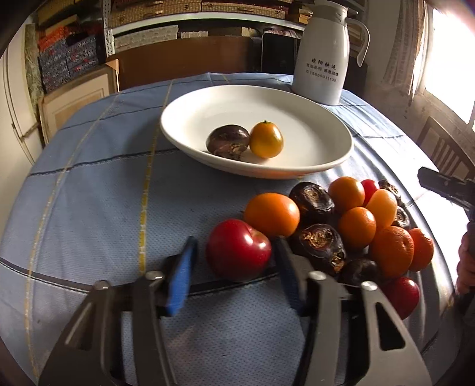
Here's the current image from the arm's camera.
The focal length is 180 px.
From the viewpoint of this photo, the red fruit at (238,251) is 9.7 cm away.
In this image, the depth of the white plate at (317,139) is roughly 23.6 cm.
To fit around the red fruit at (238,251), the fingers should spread 3.8 cm.
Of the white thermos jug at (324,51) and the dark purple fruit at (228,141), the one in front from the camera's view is the dark purple fruit.
